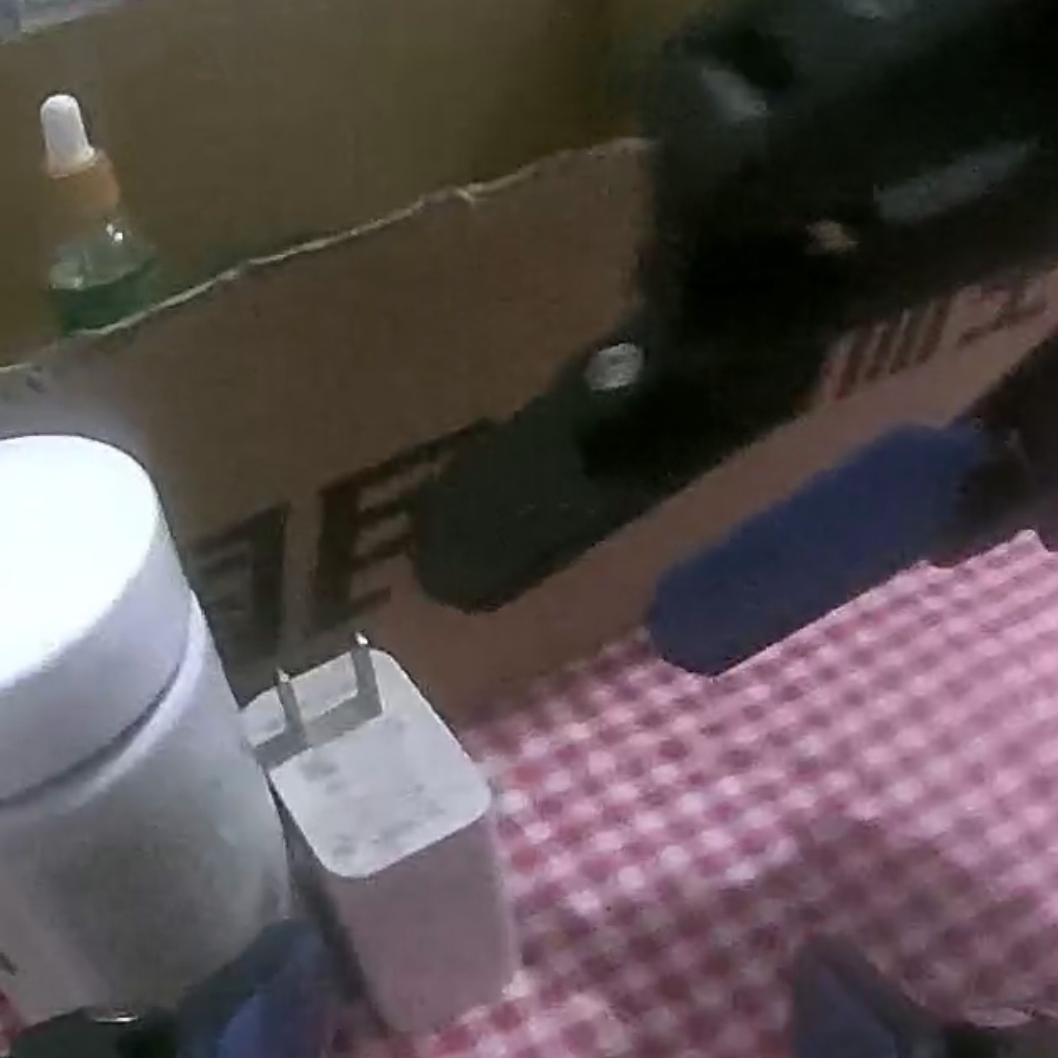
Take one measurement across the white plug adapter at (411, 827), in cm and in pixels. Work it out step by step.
Actual span ≈ 2.6 cm
Edge pixels: (313, 877), (488, 789)
Apparent span = sqrt((488 - 313)^2 + (877 - 789)^2) = 196 px
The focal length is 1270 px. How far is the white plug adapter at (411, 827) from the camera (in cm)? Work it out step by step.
Distance from the camera = focal length * actual span / apparent span = 1270 * 2.6 / 196 = 16.8 cm
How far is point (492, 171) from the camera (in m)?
0.403
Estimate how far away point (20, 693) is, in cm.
11.9
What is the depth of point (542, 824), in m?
0.230
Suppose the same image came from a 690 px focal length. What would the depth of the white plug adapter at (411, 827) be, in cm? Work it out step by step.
Distance from the camera = focal length * actual span / apparent span = 690 * 2.6 / 196 = 9.2 cm
